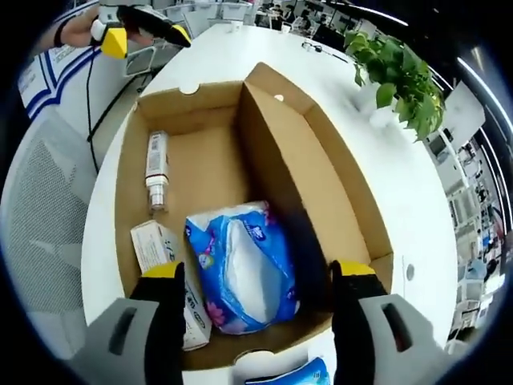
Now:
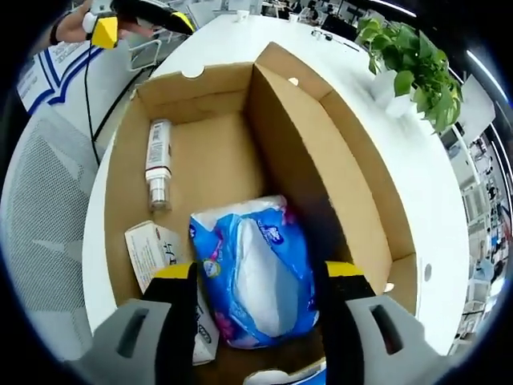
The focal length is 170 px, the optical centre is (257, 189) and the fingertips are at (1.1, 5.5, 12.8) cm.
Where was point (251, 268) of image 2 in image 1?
[239, 261]
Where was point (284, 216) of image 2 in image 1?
[266, 218]
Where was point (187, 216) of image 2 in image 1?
[183, 217]
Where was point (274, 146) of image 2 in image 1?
[259, 157]
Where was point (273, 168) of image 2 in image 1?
[259, 175]
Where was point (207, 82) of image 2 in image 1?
[201, 98]
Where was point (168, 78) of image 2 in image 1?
[167, 93]
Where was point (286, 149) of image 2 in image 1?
[269, 160]
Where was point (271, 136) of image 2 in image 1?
[256, 149]
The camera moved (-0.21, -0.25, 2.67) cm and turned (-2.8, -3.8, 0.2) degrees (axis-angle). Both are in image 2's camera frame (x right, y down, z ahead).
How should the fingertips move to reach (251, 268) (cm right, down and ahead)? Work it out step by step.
In image 1: (239, 261)
Lens distortion: small
Corrected for the turn = (239, 261) rotated by (2.8, 3.8, -0.2) degrees = (251, 251)
Disparity in y = 251 - 268 = -17 px
Pixels from centre = 251 - 189 = 62 px
Depth = (focal length × move down - pixels from centre × move ahead) / disparity = (170 × (-0.25) - 62 × 2.67) / (-17) = (-42.5 - 165.54) / (-17) = -208.04 / (-17) = 12.2 cm
Right of the camera ≈ -0.4 cm
Down from the camera ≈ 6.1 cm
From the fingertips = (right, down, depth) - fingertips = (-0.4, 6.1, 12.2) - (1.1, 5.5, 12.8) = (-1.5, 0.6, -0.6) cm
Would the fingertips close on that exact spot? yes
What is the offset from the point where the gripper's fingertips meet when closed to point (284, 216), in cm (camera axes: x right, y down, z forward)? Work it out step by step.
In image 1: (266, 218)
Lens distortion: small
Corrected for the turn = (266, 218) rotated by (2.8, 3.8, -0.2) degrees = (277, 210)
Disparity in x = 277 - 284 = -7 px, too small to triangulate
Estimated depth ≈ 14.5 cm
Right of the camera = (x - centre x) × depth / focal length = (284 - 257) × 14.5 / 170 = 2.3 cm
Down from the camera = (y - centre y) × depth / focal length = (216 - 189) × 14.5 / 170 = 2.3 cm
From the fingertips = (right, down, depth) - fingertips = (2.3, 2.3, 14.5) - (1.1, 5.5, 12.8) = (1.2, -3.2, 1.7) cm
Would the fingertips close on that exact spot? no
